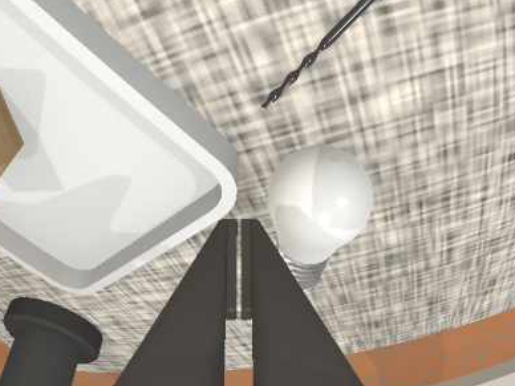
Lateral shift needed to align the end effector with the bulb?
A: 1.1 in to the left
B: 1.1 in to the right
B
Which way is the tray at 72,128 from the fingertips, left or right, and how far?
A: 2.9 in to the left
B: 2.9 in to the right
A
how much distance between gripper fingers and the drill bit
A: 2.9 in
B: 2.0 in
A
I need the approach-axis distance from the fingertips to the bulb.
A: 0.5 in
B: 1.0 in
B
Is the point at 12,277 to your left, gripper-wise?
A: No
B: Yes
B
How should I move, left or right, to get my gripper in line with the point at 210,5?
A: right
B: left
B
